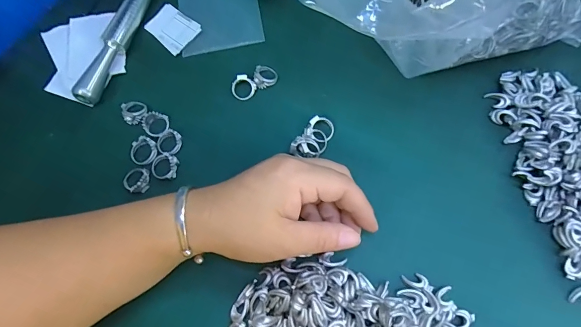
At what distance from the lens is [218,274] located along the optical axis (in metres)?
0.261

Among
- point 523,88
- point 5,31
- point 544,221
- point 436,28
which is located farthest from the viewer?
point 5,31

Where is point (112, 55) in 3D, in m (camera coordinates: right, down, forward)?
(-0.165, -0.100, 0.333)

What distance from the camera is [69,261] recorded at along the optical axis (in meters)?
0.225

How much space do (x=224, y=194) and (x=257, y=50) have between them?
16.4cm

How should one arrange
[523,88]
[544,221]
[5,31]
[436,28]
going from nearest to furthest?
1. [436,28]
2. [544,221]
3. [523,88]
4. [5,31]

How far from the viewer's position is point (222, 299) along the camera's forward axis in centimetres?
25.9

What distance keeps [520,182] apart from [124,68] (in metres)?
0.358

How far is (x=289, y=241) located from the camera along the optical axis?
226mm

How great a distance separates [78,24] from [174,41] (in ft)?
0.330

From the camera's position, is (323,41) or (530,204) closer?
(530,204)

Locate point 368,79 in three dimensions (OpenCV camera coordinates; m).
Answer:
(0.069, -0.075, 0.317)

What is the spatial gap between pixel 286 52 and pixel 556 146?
0.232 m

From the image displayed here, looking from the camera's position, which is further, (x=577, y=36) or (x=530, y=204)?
(x=577, y=36)

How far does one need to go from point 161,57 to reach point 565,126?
346mm

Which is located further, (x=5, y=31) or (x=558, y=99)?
(x=5, y=31)

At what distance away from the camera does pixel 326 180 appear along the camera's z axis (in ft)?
0.758

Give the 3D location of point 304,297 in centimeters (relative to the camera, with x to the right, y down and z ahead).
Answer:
(0.9, 9.2, 24.7)

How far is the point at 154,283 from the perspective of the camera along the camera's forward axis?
0.854 feet

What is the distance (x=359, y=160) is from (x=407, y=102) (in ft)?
0.221

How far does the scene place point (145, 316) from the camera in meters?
0.265

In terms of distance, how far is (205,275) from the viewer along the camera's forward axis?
262 mm

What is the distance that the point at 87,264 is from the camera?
0.225 m
